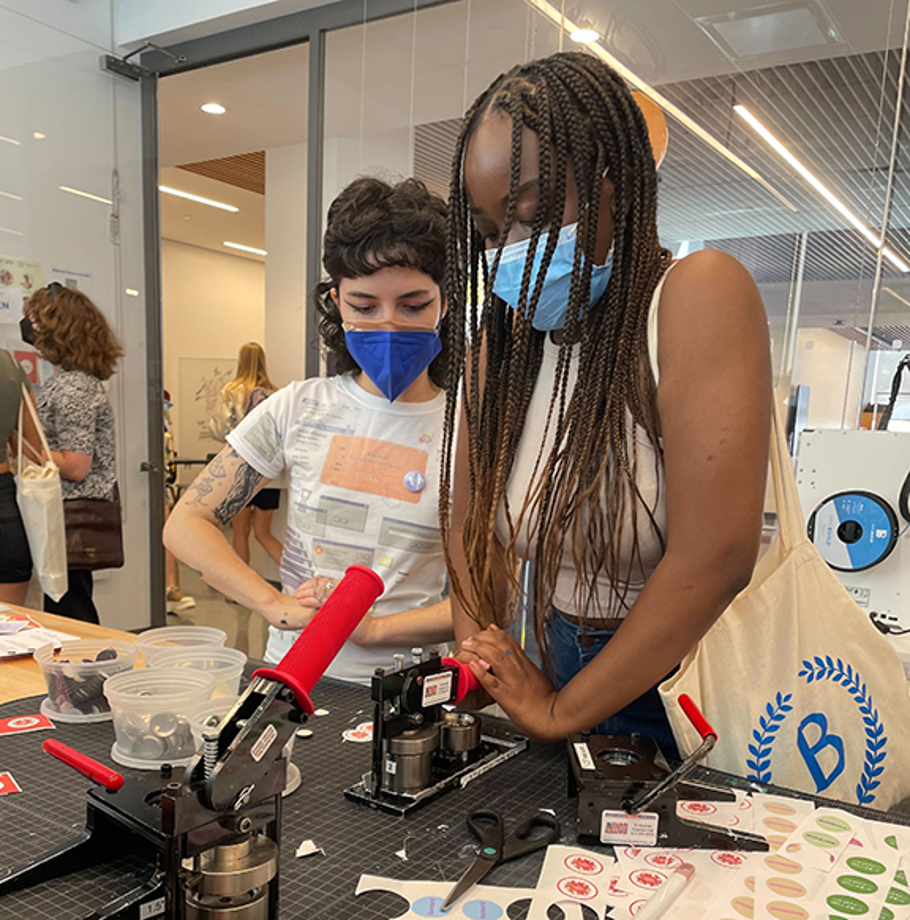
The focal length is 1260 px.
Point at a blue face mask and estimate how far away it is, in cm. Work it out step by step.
Pixel: (552, 280)
Opposite edges: (496, 275), (609, 279)
Span in the image = √((609 - 496)² + (279 - 275)²) = 113 px
Physical span ≈ 13.7 cm
Depth = focal length · physical span / span in the image = 1260 · 13.7 / 113 = 152.8 cm
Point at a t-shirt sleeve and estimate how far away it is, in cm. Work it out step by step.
Pixel: (264, 435)
Opposite edges: (256, 471), (278, 391)
Span in the image = √((278 - 256)² + (471 - 391)²) = 83 px
Physical span ≈ 14.0 cm
Depth = focal length · physical span / span in the image = 1260 · 14.0 / 83 = 212.5 cm
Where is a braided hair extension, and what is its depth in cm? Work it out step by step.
Pixel: (515, 351)
Opposite edges: (539, 640), (572, 52)
Span in the image = √((572 - 539)² + (640 - 52)²) = 589 px
Physical span ≈ 70.1 cm
Depth = focal length · physical span / span in the image = 1260 · 70.1 / 589 = 150.0 cm
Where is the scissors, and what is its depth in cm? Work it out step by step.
Pixel: (501, 846)
Opposite edges: (443, 901), (550, 814)
Span in the image = √((550 - 443)² + (901 - 814)²) = 138 px
Physical span ≈ 14.4 cm
Depth = focal length · physical span / span in the image = 1260 · 14.4 / 138 = 131.5 cm
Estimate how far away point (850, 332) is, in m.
3.112
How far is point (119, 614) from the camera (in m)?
4.552
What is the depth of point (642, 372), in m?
1.468
